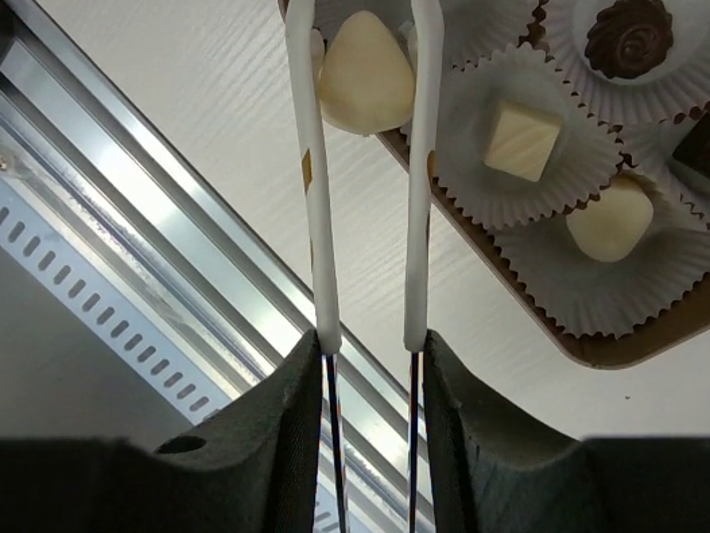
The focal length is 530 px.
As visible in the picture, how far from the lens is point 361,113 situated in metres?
0.137

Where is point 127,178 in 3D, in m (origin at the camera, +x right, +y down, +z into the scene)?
(-0.116, -0.045, 0.273)

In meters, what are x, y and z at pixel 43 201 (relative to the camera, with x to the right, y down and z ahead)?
(-0.167, -0.035, 0.288)

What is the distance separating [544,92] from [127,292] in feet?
0.789

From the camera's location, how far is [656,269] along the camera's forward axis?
0.206m

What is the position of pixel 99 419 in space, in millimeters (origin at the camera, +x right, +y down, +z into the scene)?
(-170, 102, 355)

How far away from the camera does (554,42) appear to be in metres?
0.176

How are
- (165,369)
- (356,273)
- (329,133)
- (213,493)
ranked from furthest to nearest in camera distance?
(165,369) → (356,273) → (329,133) → (213,493)

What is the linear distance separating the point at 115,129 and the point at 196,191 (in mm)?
49

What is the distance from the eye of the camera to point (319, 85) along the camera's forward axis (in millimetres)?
138

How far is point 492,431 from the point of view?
79mm

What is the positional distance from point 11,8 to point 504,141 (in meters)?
0.234

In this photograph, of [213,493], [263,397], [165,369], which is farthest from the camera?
[165,369]

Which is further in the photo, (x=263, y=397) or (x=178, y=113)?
(x=178, y=113)

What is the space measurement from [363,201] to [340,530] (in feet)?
0.737

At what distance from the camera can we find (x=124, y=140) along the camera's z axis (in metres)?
0.264

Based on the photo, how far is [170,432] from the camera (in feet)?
1.128

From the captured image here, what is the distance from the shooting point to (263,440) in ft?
0.249

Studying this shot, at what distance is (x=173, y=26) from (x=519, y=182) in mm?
165

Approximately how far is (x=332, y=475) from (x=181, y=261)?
6.24 inches

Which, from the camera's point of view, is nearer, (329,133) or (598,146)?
(598,146)

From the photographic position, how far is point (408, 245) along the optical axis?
0.464ft
